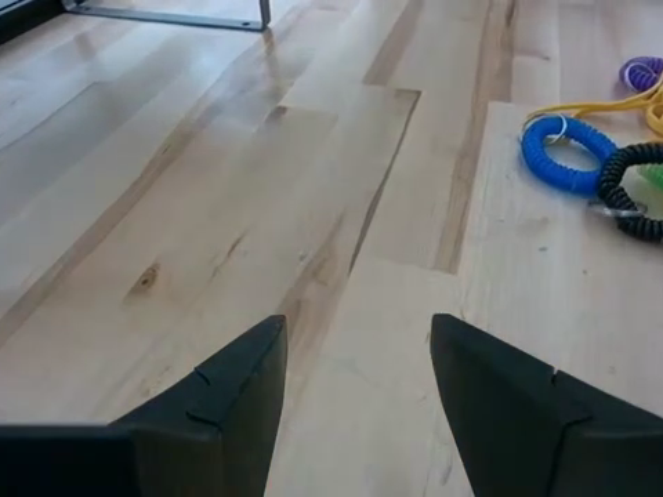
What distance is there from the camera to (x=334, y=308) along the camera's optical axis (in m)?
0.18

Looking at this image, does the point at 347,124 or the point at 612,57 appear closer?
the point at 347,124

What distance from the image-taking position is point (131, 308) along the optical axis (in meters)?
0.18

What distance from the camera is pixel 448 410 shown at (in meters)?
0.10

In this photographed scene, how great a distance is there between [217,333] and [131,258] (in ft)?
0.20

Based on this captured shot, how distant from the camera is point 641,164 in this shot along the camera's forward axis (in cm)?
22.2

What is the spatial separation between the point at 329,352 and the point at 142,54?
1.029 feet

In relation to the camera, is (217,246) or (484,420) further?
(217,246)

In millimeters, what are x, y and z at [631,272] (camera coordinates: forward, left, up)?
(187, -125, -10)

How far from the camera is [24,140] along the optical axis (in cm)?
27.2

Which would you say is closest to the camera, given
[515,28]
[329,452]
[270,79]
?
[329,452]

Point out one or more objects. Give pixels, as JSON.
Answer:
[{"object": "blue ring", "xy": [565, 145]}]

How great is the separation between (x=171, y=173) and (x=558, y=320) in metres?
0.20

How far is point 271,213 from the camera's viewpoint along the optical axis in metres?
0.22

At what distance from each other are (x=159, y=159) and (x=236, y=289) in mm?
112

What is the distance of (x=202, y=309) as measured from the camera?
0.18 meters

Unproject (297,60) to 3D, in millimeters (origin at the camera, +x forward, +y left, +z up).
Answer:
(342, 26, 144)

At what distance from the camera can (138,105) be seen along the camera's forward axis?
298mm
